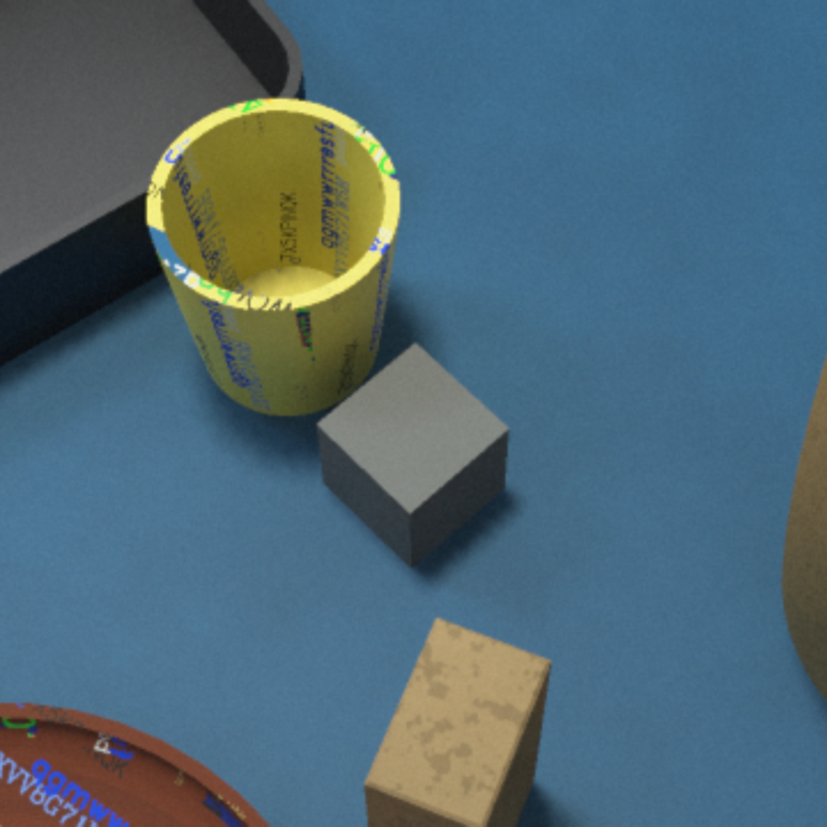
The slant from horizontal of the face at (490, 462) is 90 deg.
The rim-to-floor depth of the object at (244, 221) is 5.7 cm.
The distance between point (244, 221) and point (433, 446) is 7.9 cm.
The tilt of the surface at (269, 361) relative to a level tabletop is 84 deg.
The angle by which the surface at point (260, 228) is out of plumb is 6 deg.
